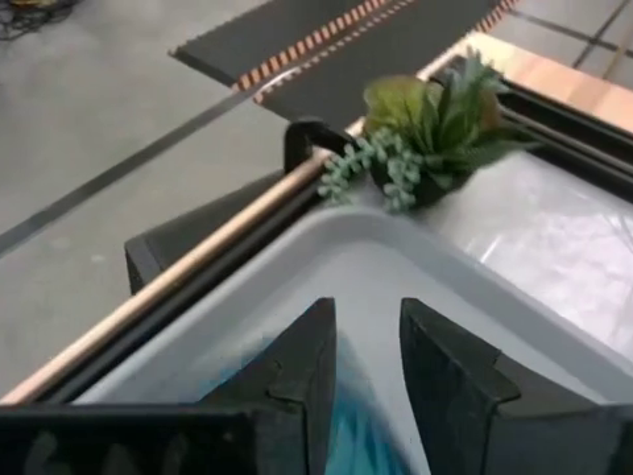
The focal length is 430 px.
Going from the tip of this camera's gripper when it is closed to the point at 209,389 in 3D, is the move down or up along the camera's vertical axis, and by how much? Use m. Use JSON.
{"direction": "down", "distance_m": 0.076}

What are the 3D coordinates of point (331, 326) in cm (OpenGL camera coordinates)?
(0.3, -1.8, -8.8)

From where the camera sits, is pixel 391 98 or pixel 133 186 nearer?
pixel 391 98

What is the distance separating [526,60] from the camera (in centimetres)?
43.7

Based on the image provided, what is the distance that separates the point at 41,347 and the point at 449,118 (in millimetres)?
1180

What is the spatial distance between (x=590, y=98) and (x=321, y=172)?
10.92 inches

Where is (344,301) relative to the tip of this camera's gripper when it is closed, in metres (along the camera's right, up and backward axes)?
(0.007, -0.025, -0.189)

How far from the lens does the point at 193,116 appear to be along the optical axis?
157.4 centimetres

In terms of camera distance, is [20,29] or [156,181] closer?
[156,181]

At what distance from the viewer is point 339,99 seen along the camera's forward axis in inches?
61.87

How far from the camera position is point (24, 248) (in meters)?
1.253

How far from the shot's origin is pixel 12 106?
162.0 cm

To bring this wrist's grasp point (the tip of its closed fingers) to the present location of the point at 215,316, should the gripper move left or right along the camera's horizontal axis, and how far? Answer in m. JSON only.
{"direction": "left", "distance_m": 0.079}

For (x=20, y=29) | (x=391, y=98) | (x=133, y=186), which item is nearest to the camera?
(x=391, y=98)

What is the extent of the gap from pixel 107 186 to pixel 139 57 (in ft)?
2.380

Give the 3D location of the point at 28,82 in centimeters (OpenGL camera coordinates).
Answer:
(-113.2, 61.0, -170.6)

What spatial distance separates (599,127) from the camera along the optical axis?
35.9 cm

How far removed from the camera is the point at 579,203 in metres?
0.338

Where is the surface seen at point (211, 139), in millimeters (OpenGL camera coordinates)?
(-365, 343, -1508)

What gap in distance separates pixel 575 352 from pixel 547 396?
23.4 cm

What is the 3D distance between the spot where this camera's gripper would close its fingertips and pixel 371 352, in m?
0.177

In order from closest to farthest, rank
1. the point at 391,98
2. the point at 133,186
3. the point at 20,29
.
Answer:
the point at 391,98 → the point at 133,186 → the point at 20,29

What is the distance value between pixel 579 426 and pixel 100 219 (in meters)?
1.436

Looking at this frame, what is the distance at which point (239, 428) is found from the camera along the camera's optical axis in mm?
35

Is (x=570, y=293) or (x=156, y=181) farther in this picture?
(x=156, y=181)

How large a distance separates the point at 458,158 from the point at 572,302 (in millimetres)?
130

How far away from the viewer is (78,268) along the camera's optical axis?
47.59 inches
